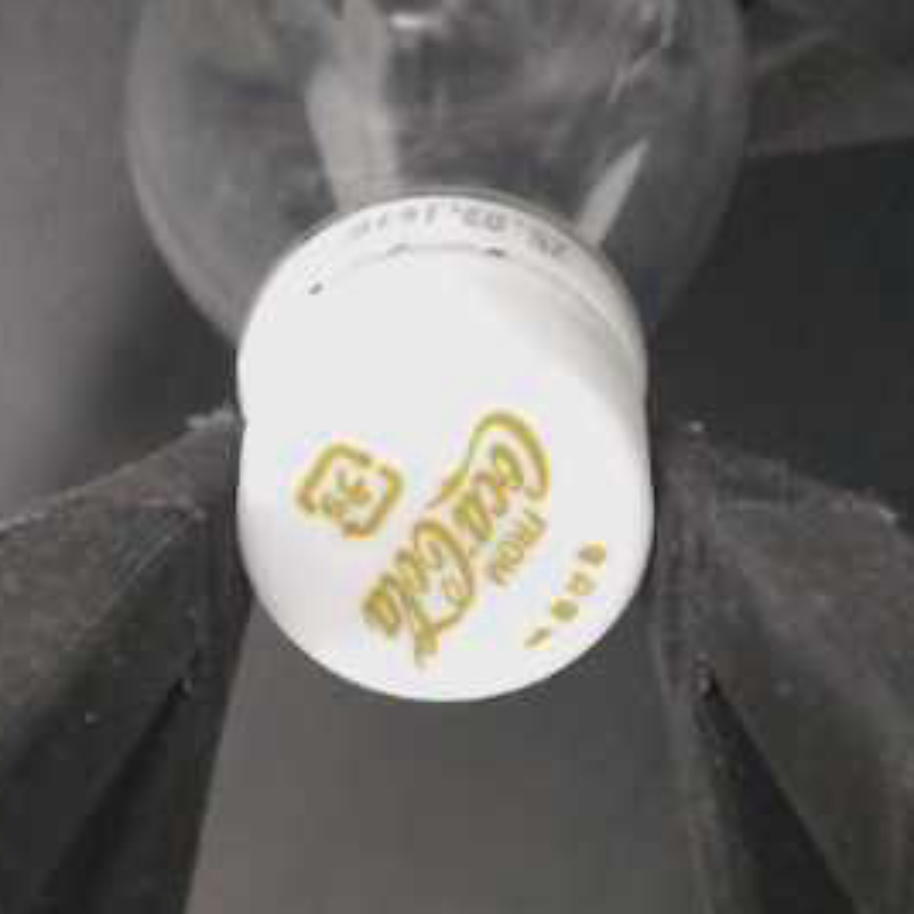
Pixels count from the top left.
> Please work out how wide the cap is. Give it in centimeters.
2.7
